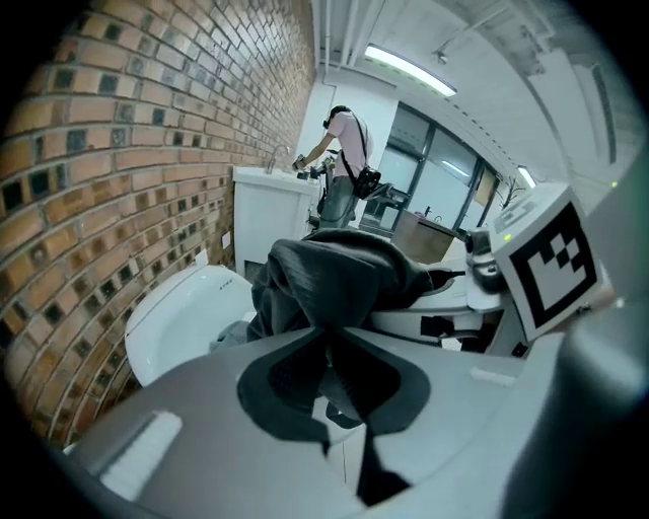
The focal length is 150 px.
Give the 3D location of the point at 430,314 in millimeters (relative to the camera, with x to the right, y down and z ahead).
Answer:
(81, 48, 100)

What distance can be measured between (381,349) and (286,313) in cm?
8.1

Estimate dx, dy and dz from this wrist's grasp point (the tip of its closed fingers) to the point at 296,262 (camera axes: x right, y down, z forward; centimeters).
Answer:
(-2.9, -4.6, 0.5)

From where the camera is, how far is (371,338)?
81 millimetres

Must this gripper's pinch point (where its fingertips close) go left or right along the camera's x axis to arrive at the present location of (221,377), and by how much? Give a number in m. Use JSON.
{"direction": "left", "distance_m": 0.049}

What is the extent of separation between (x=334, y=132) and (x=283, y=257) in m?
1.223

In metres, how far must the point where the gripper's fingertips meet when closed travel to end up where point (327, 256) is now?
0.051

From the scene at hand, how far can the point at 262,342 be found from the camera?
7.6cm

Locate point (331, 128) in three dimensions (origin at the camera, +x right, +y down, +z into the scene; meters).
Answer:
(0.046, -0.913, 0.941)

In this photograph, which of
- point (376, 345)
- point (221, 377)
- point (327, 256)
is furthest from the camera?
point (327, 256)

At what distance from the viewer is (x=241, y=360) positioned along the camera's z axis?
0.057 meters

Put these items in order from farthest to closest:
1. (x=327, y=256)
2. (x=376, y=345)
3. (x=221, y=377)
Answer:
(x=327, y=256)
(x=376, y=345)
(x=221, y=377)

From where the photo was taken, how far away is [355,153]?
1.015m

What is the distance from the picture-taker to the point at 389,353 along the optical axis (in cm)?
6.4

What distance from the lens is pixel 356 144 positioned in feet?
3.208

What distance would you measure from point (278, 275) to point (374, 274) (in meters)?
0.077

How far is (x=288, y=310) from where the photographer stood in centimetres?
12.1

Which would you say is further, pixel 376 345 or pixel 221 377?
pixel 376 345

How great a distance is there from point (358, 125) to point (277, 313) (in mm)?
1273

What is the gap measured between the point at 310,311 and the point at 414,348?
7.0 centimetres

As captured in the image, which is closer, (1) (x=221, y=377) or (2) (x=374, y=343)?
(1) (x=221, y=377)

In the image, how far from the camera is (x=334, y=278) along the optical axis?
0.114m

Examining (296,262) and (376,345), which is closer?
(376,345)

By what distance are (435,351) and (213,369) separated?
0.339 feet

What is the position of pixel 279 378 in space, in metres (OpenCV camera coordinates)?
(-0.022, 0.061, 0.060)

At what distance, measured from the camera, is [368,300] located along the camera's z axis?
11.6cm
